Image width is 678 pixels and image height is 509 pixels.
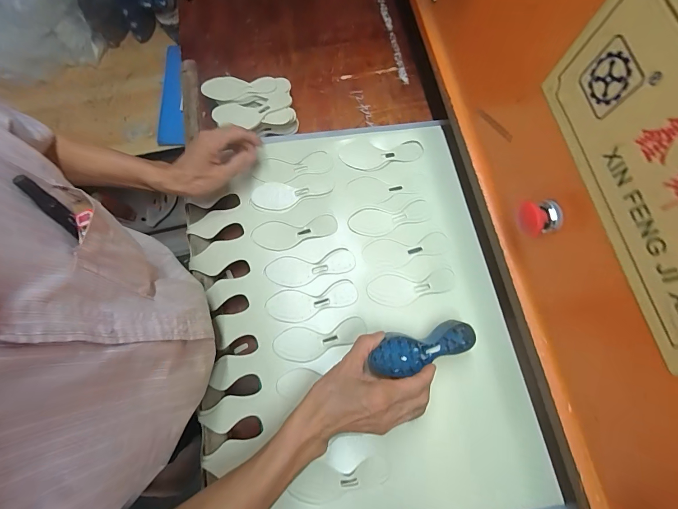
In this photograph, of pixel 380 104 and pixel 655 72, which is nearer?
pixel 655 72

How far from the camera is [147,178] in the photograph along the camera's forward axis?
0.449m

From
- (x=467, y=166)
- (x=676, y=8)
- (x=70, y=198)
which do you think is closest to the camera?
(x=676, y=8)

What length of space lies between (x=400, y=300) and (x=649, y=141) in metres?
0.319

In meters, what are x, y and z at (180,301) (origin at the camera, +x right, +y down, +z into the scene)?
(-0.180, 0.053, 0.373)

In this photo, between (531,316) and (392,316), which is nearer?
(531,316)

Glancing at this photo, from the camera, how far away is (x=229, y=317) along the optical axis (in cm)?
47.8

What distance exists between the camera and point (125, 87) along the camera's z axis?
0.907 metres

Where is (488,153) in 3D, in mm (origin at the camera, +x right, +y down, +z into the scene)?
(199, -136, 438)

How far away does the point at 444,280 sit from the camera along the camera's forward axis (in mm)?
484

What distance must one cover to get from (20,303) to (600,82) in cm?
43.4

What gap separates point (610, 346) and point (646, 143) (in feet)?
0.779

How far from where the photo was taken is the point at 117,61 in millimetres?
930

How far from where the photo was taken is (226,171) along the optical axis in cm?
47.3

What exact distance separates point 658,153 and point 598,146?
4.7 centimetres

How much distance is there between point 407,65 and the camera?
0.658 m

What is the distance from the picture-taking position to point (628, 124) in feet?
0.784

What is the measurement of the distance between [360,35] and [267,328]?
2.037 ft

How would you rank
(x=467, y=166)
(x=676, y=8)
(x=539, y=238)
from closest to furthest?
(x=676, y=8) < (x=539, y=238) < (x=467, y=166)

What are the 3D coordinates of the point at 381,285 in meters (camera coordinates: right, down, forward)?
(0.063, 0.046, 0.490)

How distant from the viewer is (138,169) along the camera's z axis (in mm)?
443

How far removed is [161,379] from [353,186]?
0.375 m
